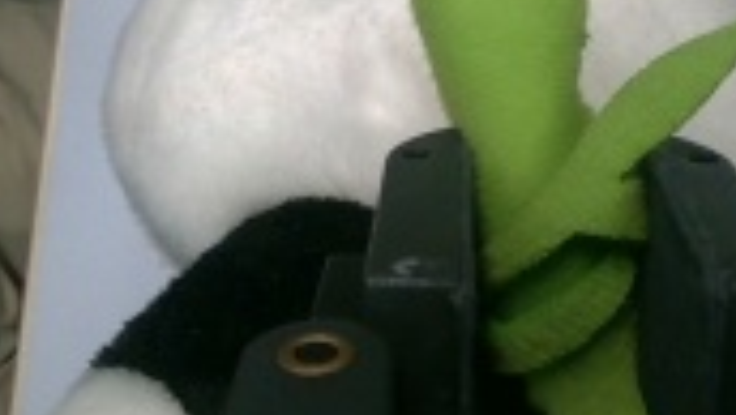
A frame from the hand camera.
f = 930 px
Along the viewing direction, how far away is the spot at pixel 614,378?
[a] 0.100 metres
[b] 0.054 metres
a
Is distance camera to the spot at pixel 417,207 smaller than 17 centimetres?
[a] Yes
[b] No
a
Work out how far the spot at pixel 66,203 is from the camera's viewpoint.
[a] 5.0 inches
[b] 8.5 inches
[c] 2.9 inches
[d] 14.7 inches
d
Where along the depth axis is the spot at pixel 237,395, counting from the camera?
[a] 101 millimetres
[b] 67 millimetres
b
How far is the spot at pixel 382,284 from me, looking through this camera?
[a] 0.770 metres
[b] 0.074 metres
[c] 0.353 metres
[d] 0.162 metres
b
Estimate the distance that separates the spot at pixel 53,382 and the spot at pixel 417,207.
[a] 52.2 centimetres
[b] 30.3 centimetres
b
